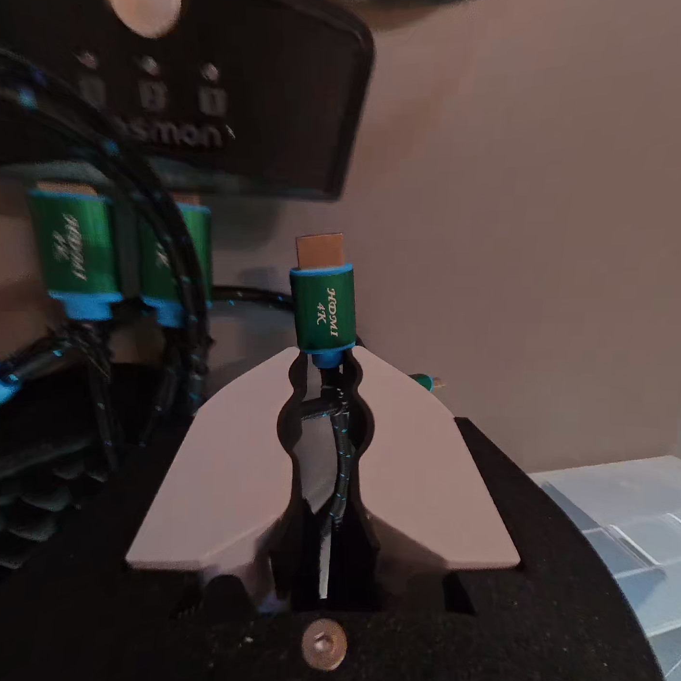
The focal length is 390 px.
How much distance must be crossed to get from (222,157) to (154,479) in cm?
7.7

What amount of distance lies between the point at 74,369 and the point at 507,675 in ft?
0.493

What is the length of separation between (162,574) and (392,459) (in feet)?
0.156

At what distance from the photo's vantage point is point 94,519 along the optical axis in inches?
2.58

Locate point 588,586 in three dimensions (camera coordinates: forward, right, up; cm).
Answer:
(5.8, 3.9, -3.9)

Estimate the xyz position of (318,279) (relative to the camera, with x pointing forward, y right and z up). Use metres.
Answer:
(0.118, -0.007, 0.017)

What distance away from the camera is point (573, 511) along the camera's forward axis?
216 millimetres

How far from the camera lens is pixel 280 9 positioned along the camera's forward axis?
9.4 cm

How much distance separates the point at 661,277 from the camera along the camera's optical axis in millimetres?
215

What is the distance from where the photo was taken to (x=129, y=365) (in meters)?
0.141

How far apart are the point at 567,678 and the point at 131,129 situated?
0.128m

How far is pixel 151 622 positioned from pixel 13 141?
0.108 meters

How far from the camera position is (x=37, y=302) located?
12.7 cm

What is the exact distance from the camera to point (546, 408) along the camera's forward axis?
230 millimetres

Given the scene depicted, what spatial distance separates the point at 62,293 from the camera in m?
0.107

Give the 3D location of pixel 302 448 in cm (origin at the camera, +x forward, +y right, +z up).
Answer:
(18.5, -1.9, -5.5)

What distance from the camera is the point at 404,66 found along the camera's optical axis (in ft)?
0.449
